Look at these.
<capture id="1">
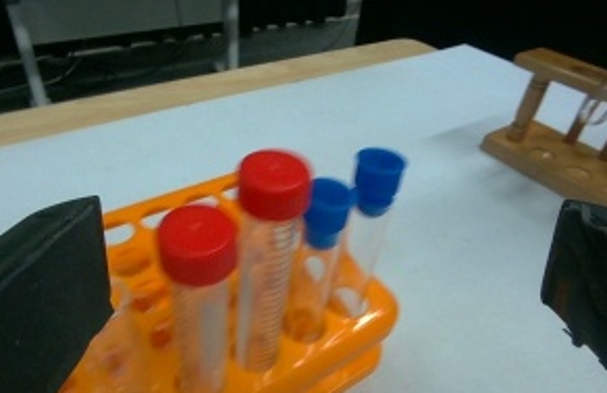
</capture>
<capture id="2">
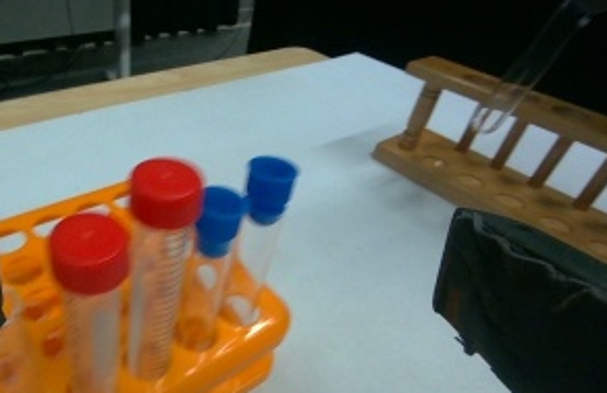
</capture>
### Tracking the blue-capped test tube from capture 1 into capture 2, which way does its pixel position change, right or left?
Left.

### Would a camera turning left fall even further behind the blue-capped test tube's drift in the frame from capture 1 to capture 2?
No.

